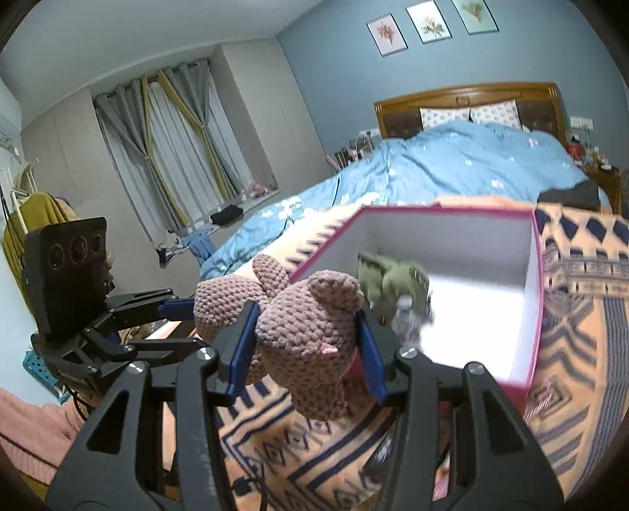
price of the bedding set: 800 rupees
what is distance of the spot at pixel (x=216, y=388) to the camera Around 6 cm.
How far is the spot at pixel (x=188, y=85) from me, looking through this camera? The spot at pixel (x=188, y=85) sits about 197 cm away.
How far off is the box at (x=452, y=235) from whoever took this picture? Approximately 31 cm.
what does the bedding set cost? the bedding set costs 800 rupees.
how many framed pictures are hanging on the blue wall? there are three framed pictures on the wall.
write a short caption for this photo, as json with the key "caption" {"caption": "a gripper holding a crocheted toy in a bedroom"}
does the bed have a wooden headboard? yes, it does
